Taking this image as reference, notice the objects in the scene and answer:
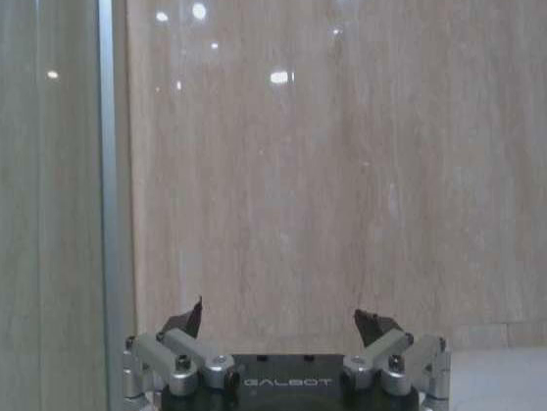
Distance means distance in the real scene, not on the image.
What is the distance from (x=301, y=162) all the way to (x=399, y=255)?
203 mm

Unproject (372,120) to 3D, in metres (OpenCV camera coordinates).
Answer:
(0.170, -0.110, 0.559)

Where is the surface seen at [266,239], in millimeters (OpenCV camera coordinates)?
(-14, 47, 565)

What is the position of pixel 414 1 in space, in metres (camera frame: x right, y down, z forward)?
(0.252, -0.274, 0.583)

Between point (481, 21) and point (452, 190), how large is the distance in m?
0.234

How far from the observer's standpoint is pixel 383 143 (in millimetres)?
550

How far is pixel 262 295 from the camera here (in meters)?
0.546

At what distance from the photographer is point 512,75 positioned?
53.9 centimetres

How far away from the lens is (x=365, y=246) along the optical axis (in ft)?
1.737

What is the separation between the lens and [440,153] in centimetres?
53.3

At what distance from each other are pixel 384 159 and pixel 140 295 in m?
0.465

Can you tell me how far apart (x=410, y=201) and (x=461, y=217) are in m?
0.080

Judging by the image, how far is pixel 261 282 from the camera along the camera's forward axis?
55.1cm

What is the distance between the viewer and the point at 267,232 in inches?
22.31

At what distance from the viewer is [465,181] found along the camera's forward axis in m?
0.522

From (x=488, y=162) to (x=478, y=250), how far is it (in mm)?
110

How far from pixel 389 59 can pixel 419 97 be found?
0.073 meters

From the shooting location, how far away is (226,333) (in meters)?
0.540
